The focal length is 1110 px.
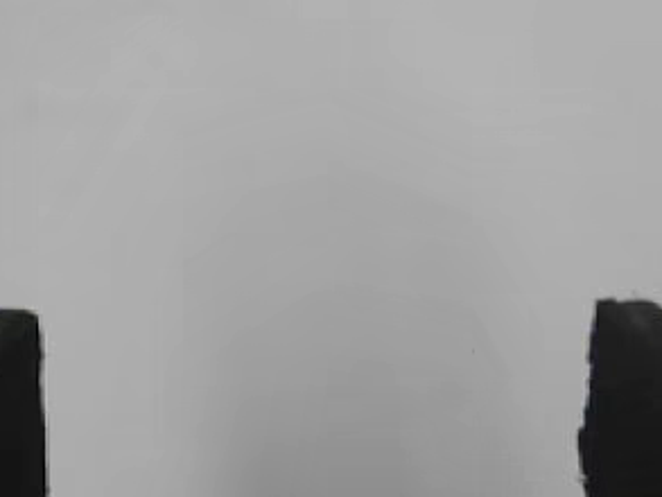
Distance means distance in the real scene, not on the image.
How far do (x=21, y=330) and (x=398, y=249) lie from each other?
29.8cm

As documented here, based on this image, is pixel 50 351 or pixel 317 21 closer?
pixel 50 351

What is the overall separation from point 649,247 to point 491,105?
84mm

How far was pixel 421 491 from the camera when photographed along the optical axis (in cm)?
35.9

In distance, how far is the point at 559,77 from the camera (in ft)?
1.46

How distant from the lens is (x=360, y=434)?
368 mm

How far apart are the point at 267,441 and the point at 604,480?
0.844 ft

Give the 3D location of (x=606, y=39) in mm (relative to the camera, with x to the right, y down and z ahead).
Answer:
(115, -87, 456)

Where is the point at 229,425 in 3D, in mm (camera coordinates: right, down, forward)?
(-33, 58, 370)

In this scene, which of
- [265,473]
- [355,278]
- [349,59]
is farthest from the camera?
[349,59]

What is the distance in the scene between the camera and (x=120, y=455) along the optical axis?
365 mm

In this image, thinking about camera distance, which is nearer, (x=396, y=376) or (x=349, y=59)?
(x=396, y=376)

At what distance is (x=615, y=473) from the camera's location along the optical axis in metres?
0.11

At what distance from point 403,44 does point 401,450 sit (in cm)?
17.4

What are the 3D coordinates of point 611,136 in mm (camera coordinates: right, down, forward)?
(109, -44, 430)

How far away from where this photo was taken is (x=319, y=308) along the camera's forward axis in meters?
0.39

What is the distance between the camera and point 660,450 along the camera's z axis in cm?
10.2

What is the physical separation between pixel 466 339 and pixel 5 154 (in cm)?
18.9

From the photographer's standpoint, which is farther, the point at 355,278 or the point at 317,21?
the point at 317,21

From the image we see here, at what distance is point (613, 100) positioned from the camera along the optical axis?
17.30 inches

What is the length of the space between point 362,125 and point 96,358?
136 millimetres

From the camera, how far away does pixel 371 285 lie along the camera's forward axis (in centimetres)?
39.7

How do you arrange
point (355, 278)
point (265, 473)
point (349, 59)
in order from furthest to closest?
point (349, 59), point (355, 278), point (265, 473)
